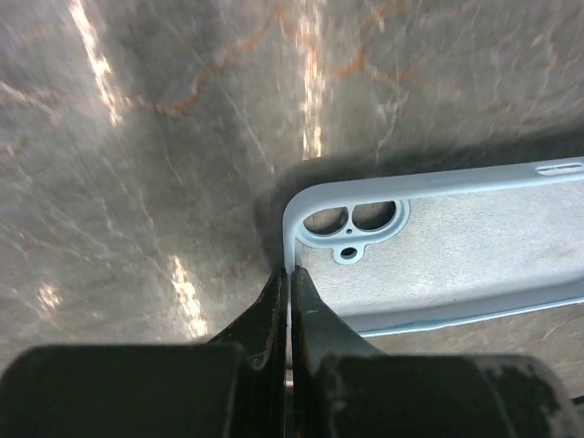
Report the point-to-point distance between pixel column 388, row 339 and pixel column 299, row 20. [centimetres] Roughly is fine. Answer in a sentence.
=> Pixel column 299, row 20 lies at a distance from pixel column 388, row 339 of about 16 cm.
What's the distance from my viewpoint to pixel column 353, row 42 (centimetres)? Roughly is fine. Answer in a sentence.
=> The z-distance from the camera to pixel column 353, row 42 is 11 cm.
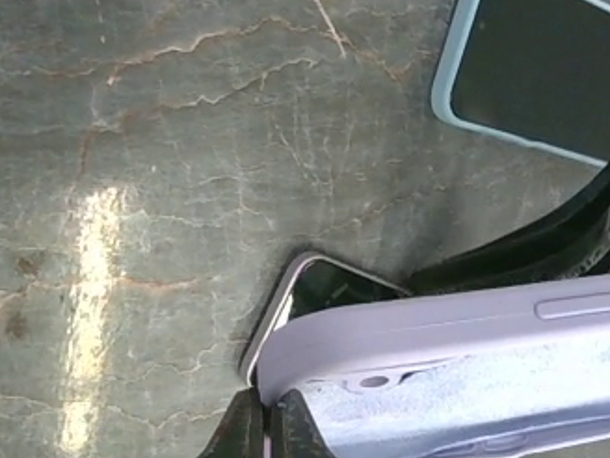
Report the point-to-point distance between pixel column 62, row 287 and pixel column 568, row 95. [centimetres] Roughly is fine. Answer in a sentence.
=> Pixel column 568, row 95 lies at a distance from pixel column 62, row 287 of about 27 cm.
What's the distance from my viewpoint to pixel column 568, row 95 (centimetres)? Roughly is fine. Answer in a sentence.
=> The z-distance from the camera to pixel column 568, row 95 is 38 cm.
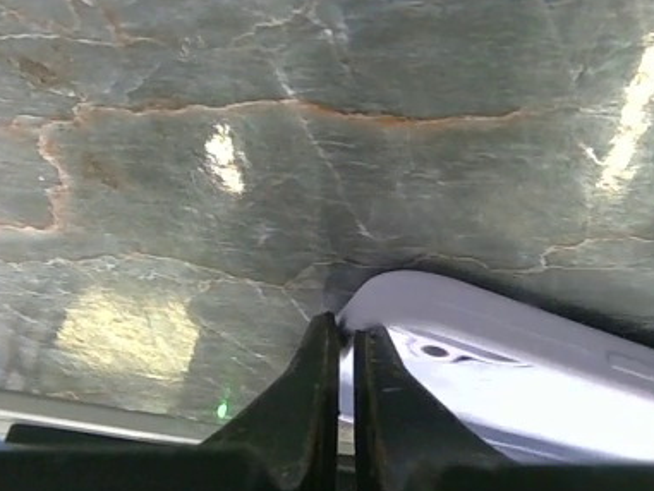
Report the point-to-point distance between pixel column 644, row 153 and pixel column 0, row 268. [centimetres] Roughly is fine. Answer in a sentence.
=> Pixel column 0, row 268 lies at a distance from pixel column 644, row 153 of about 15 cm.
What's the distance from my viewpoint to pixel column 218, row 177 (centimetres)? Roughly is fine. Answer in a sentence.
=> The z-distance from the camera to pixel column 218, row 177 is 12 cm.
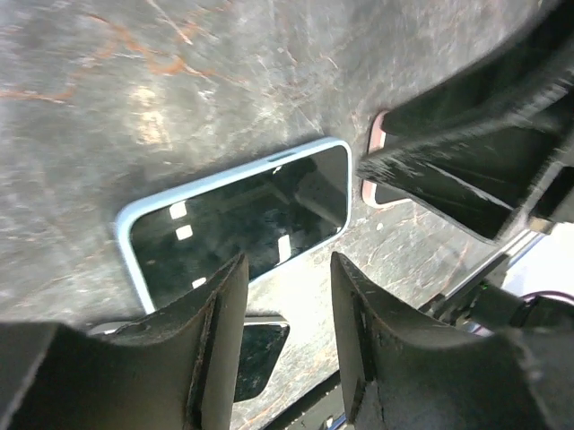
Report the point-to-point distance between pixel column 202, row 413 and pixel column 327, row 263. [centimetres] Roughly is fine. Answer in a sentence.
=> Pixel column 327, row 263 lies at a distance from pixel column 202, row 413 of about 22 cm.
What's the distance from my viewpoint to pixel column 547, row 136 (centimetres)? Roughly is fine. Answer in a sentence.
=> The z-distance from the camera to pixel column 547, row 136 is 13 cm.
